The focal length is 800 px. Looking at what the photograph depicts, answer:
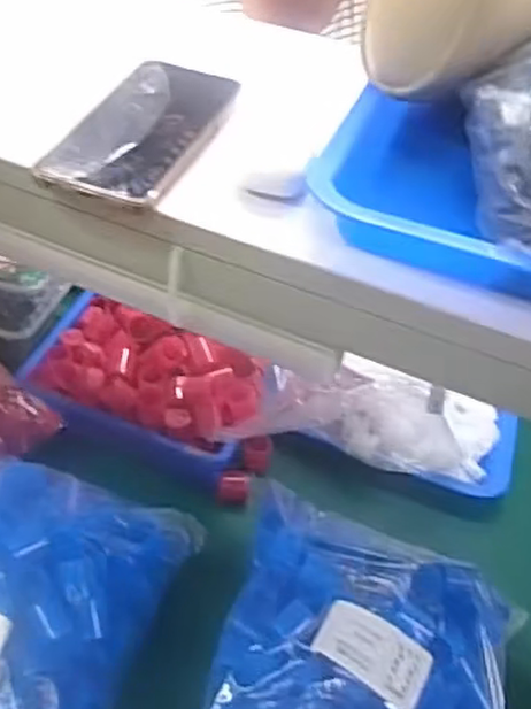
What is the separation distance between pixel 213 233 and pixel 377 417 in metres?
0.48

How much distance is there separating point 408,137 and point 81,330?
49.7cm

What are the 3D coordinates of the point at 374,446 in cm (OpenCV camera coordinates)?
(11.0, 9.4, 88.2)

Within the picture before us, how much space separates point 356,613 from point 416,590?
0.06 m

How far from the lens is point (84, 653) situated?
61.4 centimetres

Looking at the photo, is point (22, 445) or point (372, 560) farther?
point (22, 445)

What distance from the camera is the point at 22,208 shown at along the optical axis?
47.9 cm

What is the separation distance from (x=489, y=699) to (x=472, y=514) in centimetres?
25.5

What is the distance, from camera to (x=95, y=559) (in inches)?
25.48

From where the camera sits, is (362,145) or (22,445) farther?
(22,445)

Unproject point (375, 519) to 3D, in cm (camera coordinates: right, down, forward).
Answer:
(11.6, 18.0, 93.5)

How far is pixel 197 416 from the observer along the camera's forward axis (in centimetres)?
81.6

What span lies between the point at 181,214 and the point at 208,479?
44.7cm

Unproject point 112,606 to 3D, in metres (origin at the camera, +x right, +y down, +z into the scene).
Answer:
(-0.124, 0.200, 0.648)

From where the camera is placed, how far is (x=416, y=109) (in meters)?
0.51

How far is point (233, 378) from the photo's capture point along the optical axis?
0.84 meters

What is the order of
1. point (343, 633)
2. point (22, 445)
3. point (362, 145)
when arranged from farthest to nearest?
point (22, 445) > point (343, 633) > point (362, 145)

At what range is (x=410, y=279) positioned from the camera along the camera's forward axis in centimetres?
44.6

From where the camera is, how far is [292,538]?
2.277 ft

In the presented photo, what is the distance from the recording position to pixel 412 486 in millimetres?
924

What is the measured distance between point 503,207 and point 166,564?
448 millimetres

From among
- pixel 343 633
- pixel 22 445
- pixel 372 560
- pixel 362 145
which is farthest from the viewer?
pixel 22 445
